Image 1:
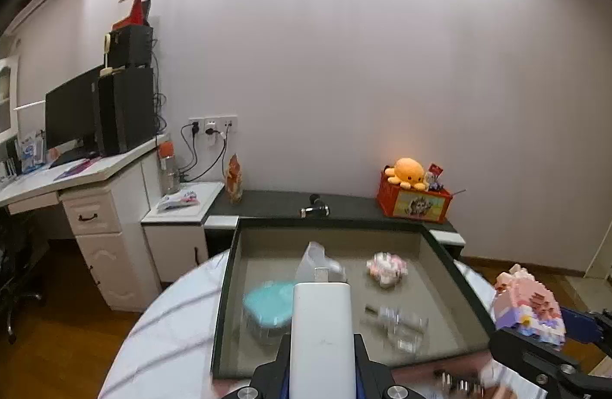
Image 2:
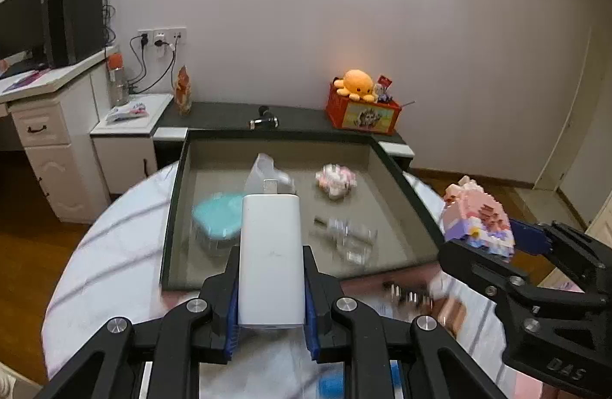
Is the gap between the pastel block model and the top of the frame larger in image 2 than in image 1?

No.

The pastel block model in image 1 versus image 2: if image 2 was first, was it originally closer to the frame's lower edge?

No.

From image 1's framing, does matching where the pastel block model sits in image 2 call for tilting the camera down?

Yes.

